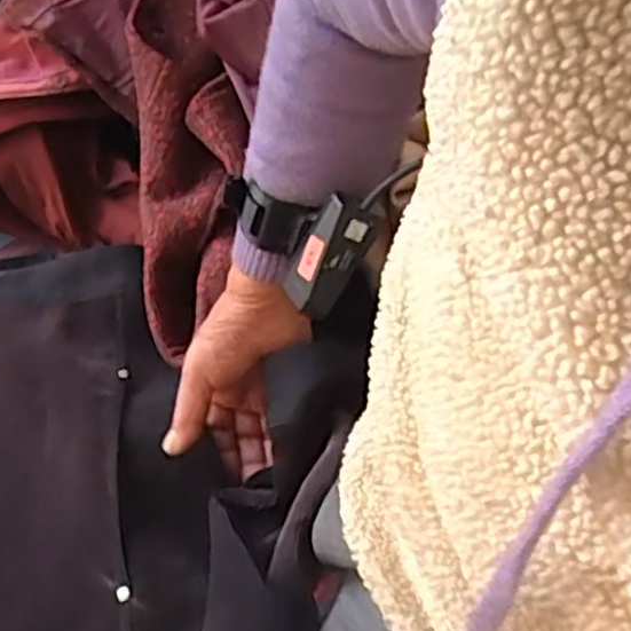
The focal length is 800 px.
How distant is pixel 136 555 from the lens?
51.3cm

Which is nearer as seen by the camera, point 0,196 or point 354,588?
point 354,588

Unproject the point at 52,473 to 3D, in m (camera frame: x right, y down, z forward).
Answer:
(-0.184, 0.110, 0.547)

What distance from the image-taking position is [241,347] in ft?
1.693

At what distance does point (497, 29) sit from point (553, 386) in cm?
8.3

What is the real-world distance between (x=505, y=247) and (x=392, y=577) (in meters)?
0.237

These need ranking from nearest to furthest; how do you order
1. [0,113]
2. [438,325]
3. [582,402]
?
[582,402]
[438,325]
[0,113]

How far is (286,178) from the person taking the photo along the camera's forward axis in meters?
0.459

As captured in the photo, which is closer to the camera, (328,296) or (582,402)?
(582,402)

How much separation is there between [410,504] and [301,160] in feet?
0.682

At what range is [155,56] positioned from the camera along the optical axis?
60.1cm

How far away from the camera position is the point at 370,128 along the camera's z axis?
0.445 m

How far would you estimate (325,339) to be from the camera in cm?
52.8

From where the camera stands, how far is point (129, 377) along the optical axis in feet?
1.973

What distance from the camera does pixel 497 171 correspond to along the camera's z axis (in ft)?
0.636

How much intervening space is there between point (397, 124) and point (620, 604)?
0.286 metres

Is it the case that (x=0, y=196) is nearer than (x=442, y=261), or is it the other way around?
(x=442, y=261)

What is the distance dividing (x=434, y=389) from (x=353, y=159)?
0.705ft

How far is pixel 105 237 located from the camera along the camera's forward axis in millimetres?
655

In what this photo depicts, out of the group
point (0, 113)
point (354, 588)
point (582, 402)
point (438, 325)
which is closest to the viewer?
point (582, 402)

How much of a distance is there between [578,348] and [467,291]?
7.1 centimetres

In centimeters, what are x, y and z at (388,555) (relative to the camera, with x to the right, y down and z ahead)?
(3.1, 11.1, 40.4)

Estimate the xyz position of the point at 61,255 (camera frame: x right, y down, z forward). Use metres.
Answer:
(-0.222, -0.052, 0.670)
